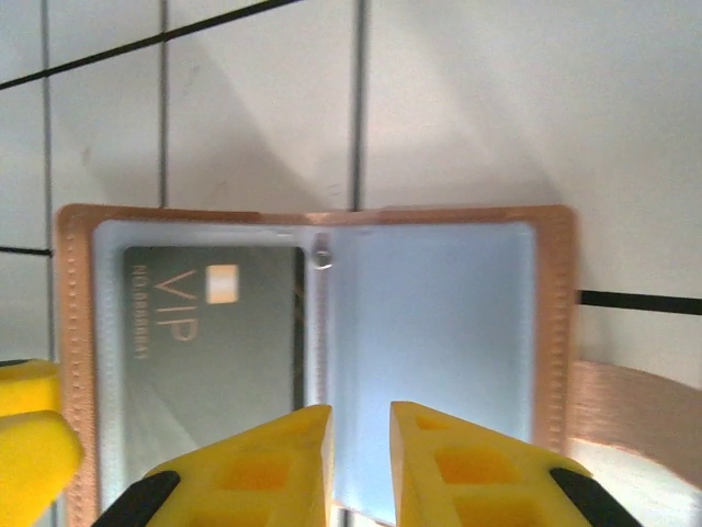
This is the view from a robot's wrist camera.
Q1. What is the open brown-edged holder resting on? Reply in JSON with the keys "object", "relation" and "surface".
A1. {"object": "open brown-edged holder", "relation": "on", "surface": "white tiled surface"}

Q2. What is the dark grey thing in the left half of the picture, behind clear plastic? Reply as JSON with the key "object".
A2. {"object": "VIP card"}

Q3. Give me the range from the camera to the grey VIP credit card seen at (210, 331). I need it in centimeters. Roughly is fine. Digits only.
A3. 13

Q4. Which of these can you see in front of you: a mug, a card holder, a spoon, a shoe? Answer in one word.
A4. Holder

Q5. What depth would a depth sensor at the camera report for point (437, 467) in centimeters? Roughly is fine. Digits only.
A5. 7

